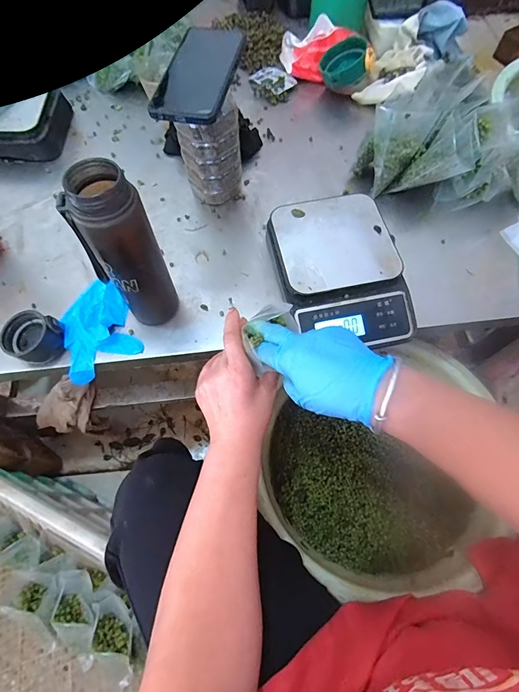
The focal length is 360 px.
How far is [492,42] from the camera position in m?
1.456

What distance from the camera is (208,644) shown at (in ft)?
0.871

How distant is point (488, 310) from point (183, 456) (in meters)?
0.492

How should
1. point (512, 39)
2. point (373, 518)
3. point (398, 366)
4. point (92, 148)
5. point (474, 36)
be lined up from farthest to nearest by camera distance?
point (474, 36) > point (512, 39) > point (92, 148) > point (373, 518) > point (398, 366)

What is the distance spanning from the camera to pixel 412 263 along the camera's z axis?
19.97 inches

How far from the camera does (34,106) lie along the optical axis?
0.578 m

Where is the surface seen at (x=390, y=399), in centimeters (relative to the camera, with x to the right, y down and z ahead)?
(10.3, 4.2, 28.1)

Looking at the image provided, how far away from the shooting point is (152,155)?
0.610 metres

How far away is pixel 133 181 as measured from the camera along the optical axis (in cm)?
59.0

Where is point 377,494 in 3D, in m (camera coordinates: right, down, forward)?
(0.170, 0.214, 0.516)

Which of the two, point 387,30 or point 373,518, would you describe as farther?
point 387,30

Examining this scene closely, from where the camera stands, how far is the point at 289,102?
2.183ft

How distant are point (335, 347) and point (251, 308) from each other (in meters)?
0.191

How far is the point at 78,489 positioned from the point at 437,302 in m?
0.802

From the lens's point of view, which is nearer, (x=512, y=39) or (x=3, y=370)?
(x=3, y=370)

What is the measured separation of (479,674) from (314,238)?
1.443ft

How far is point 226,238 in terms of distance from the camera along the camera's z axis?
0.531 meters

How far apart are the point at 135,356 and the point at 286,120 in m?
0.502

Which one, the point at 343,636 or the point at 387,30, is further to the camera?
the point at 387,30

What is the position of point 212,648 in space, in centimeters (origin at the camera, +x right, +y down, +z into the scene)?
(-3.5, 22.5, 26.5)

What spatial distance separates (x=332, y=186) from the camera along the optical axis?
0.575 metres

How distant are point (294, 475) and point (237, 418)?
25.0cm

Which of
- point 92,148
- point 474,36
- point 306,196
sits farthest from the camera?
point 474,36
